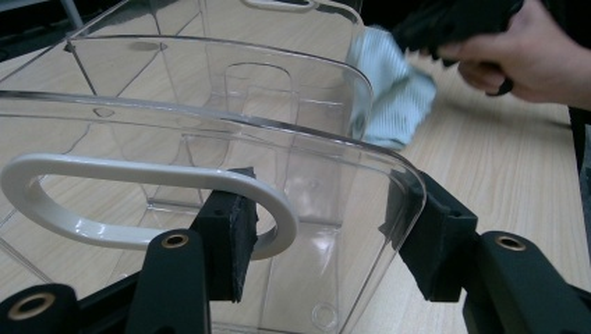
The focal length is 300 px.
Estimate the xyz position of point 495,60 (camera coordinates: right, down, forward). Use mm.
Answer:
(174, -93, 262)

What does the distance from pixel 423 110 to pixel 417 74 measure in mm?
34

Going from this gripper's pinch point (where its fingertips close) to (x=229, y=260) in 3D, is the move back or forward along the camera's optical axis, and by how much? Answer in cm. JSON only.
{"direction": "back", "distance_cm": 4.1}

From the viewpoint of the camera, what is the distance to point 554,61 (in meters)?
0.25

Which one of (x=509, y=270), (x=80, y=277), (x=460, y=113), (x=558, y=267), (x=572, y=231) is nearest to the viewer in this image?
(x=509, y=270)

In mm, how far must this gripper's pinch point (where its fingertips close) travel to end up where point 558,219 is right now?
242

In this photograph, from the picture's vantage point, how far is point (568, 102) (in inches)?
11.32

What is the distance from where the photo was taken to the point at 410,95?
0.28 metres

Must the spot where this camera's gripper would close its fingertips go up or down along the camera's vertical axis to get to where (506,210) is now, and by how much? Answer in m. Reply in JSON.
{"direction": "down", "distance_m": 0.028}

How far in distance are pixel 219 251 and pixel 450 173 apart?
0.26 metres

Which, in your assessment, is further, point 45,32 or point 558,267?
point 45,32

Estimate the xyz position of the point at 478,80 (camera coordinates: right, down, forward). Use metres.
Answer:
(0.174, -0.083, 0.285)

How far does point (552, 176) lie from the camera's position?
10.89 inches

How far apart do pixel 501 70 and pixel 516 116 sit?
0.329 ft

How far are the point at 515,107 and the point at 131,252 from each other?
1.371 ft

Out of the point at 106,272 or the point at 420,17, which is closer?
the point at 106,272

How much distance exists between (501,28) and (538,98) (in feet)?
0.29

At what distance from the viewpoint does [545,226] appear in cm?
23.6

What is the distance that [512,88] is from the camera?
0.29 metres

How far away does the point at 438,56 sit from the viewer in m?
0.27

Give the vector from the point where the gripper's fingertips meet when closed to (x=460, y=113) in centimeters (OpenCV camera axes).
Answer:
(17.6, -6.8, 22.5)

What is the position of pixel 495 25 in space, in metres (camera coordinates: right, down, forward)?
(0.162, -0.115, 0.243)

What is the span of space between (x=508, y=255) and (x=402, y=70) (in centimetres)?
22.0

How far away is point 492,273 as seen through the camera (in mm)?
63

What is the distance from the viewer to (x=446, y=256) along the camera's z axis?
7.4cm

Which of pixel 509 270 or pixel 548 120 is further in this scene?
pixel 548 120

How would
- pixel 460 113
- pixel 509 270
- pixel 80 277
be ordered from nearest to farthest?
pixel 509 270 → pixel 80 277 → pixel 460 113
